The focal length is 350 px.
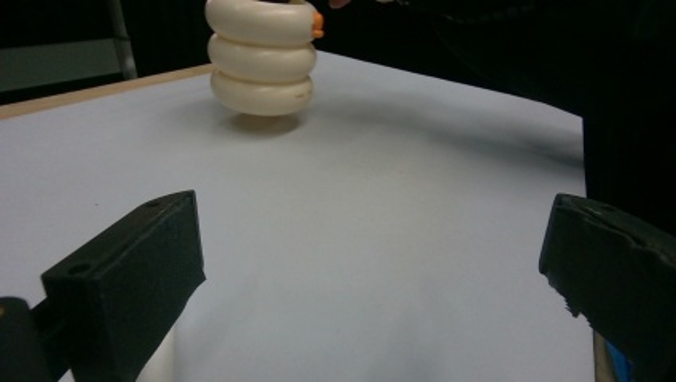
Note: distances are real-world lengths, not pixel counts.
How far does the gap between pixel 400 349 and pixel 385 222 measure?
0.102 m

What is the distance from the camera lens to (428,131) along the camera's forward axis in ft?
1.347

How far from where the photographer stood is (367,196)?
0.284 meters

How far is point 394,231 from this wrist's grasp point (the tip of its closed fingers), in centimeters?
14.1

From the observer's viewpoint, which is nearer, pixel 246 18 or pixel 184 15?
pixel 246 18

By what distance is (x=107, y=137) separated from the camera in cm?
32.6

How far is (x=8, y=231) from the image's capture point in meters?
0.215

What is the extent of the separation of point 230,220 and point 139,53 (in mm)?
2024

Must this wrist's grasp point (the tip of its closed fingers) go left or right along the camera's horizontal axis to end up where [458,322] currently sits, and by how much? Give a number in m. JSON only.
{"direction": "right", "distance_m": 0.056}

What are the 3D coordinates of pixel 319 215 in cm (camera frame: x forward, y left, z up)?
(25.6, 1.4, -1.8)

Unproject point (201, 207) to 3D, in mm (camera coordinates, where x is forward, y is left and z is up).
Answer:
(252, 100, -12)

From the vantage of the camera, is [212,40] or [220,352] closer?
[220,352]

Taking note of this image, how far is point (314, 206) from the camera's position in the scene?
0.266m

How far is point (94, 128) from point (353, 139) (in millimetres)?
258

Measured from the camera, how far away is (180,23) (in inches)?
88.98

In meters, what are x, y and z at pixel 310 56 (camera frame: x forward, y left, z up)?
(0.329, 0.027, 0.129)

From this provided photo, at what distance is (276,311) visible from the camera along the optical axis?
0.185 meters

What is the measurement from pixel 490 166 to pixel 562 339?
7.77 inches

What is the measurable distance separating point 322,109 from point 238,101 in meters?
0.135

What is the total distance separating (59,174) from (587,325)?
0.380m

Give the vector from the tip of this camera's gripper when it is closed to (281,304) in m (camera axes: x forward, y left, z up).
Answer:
(0.075, 0.041, -0.055)

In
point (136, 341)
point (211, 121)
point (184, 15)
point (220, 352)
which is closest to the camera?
point (136, 341)

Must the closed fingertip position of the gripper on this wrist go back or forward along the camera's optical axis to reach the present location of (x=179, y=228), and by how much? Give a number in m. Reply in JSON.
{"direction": "back", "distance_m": 0.032}

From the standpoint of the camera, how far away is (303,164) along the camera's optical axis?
1.039ft

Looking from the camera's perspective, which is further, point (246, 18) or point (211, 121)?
point (211, 121)

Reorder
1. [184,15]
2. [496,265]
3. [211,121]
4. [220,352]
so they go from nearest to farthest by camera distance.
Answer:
[220,352] < [496,265] < [211,121] < [184,15]

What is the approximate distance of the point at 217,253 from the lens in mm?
216
